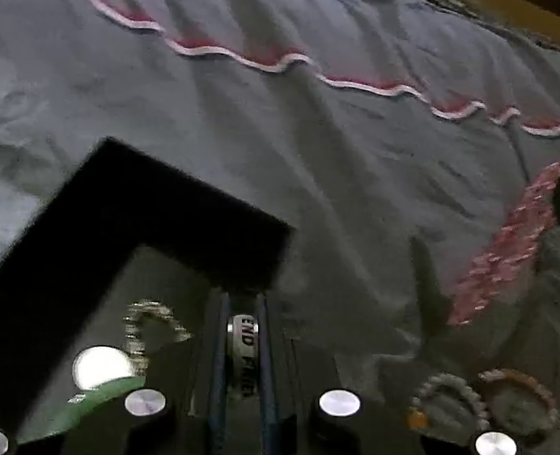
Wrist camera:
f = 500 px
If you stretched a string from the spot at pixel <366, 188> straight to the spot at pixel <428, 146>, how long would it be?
4.4 inches
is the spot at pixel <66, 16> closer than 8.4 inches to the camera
No
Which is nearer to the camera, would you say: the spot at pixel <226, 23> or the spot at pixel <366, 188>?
The spot at pixel <366, 188>
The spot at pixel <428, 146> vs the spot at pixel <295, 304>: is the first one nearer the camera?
No
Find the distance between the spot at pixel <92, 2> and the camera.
14.8 inches
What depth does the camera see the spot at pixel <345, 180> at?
13.7 inches
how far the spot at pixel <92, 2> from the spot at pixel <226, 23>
5.4 inches
